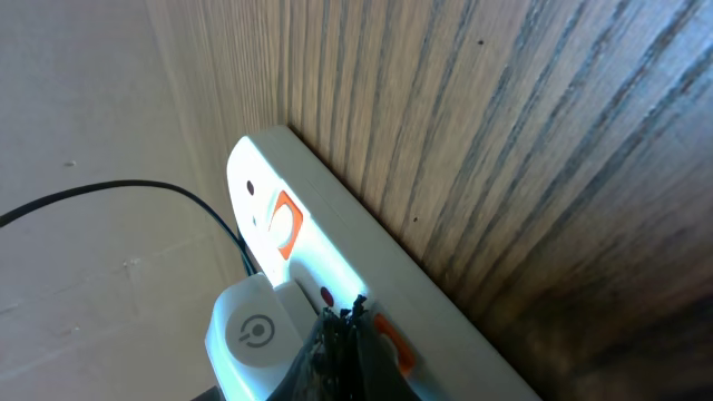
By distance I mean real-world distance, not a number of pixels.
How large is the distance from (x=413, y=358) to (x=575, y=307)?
0.127ft

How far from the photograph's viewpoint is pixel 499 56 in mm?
64

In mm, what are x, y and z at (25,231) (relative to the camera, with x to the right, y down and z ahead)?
(-359, 35, 391)

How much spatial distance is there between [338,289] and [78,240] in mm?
469

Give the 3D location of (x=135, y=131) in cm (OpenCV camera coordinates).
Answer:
(-23.5, -7.2, 38.7)

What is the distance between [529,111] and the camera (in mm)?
63

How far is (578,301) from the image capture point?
6.8 centimetres

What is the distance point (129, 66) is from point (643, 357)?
1.356 ft

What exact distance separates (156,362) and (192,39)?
72.4cm

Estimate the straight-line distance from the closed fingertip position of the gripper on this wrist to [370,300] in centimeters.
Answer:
0.9

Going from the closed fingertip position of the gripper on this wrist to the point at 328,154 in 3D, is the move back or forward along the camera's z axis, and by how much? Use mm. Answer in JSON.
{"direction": "forward", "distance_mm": 36}

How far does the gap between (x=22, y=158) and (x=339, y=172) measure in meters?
0.38

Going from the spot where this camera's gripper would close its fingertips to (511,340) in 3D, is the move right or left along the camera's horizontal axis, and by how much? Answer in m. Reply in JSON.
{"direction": "right", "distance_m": 0.038}

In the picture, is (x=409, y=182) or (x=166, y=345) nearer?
(x=409, y=182)

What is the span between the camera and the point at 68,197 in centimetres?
39.4

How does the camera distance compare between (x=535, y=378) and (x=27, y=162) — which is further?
(x=27, y=162)

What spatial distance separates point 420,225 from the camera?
0.330 ft

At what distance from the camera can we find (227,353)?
0.10 m

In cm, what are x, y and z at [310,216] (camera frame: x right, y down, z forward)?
(-1.4, 0.6, 11.6)

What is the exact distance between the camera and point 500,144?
7.0cm

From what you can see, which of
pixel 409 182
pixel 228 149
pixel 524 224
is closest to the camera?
pixel 524 224

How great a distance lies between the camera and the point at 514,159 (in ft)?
0.23

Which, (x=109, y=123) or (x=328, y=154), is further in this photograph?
(x=109, y=123)

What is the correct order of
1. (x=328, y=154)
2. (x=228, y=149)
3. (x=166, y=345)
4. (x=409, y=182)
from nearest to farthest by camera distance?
(x=409, y=182) → (x=328, y=154) → (x=228, y=149) → (x=166, y=345)

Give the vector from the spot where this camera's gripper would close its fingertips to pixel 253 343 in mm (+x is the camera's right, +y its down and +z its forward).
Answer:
(-27, 5, 4)

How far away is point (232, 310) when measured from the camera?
0.345 ft

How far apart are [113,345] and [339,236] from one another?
2.249 ft
